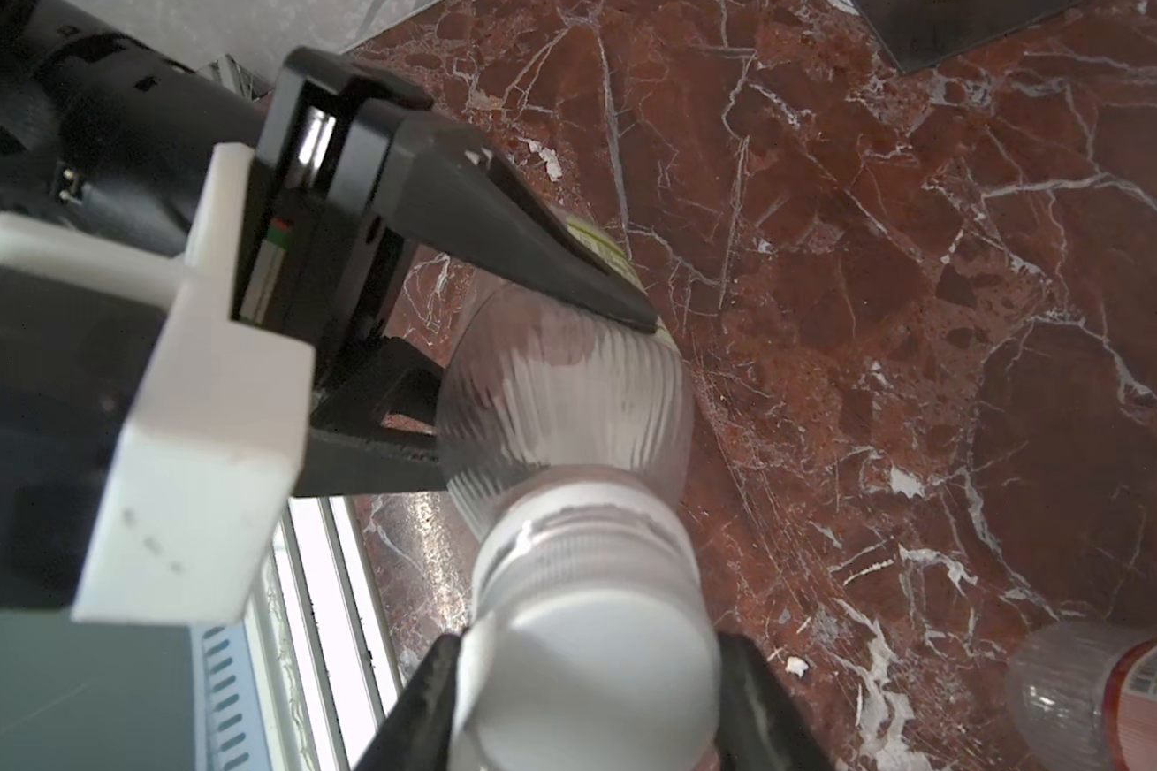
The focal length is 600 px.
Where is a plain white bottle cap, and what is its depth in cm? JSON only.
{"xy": [592, 718], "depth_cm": 8.3}
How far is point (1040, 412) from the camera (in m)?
0.369
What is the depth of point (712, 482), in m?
0.388
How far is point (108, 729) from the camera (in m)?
0.400
